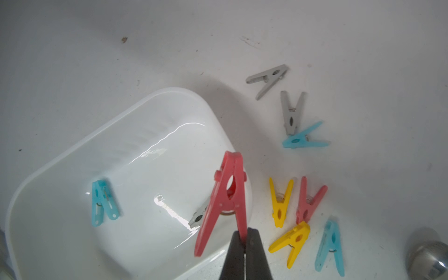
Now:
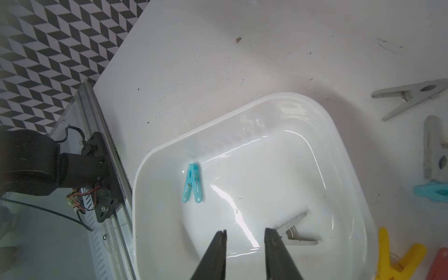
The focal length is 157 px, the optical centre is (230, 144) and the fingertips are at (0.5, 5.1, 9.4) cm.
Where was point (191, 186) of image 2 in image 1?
[101, 205]
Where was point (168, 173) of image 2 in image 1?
[66, 199]
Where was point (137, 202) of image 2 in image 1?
[15, 246]
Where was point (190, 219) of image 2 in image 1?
[109, 241]
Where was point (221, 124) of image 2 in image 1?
[116, 130]
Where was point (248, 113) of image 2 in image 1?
[142, 113]
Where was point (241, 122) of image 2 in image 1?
[138, 123]
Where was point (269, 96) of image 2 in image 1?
[155, 93]
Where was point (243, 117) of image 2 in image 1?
[138, 118]
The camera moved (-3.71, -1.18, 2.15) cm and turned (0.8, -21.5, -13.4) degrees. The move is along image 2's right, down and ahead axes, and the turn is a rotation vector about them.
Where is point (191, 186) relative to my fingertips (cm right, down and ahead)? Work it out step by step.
Match in image 1: (101, 205)
Lens distortion: small
With the camera's turn undone = (101, 205) rotated by (-0.8, 21.5, 13.4) degrees = (171, 176)
Disparity in x = 171 − 191 = -20 px
Pixels from centre = 171 − 230 = -59 px
Depth = (focal length × move right − pixels from centre × move ahead) / disparity = (157 × (-3.71) − (-59) × 2.15) / (-20) = (-582.47 − (-126.85)) / (-20) = -455.62 / (-20) = 22.8 cm
Right of the camera ≈ -5.7 cm
Down from the camera ≈ 5.6 cm
Offset = (right, down, depth) − fingertips = (-5.7, 5.6, 22.8) − (0.5, 5.1, 9.4) = (-6.2, 0.5, 13.4) cm
Between the fingers? no
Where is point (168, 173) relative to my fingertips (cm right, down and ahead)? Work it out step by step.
Match in image 1: (66, 199)
Lens distortion: small
With the camera's turn undone = (66, 199) rotated by (-0.8, 21.5, 13.4) degrees = (151, 163)
Disparity in x = 151 − 168 = -17 px
Pixels from centre = 151 − 230 = -79 px
Depth = (focal length × move right − pixels from centre × move ahead) / disparity = (157 × (-3.71) − (-79) × 2.15) / (-17) = (-582.47 − (-169.85)) / (-17) = -412.62 / (-17) = 24.3 cm
Right of the camera ≈ -9.7 cm
Down from the camera ≈ 4.1 cm
Offset = (right, down, depth) − fingertips = (-9.7, 4.1, 24.3) − (0.5, 5.1, 9.4) = (-10.2, -1.0, 14.9) cm
Between the fingers? no
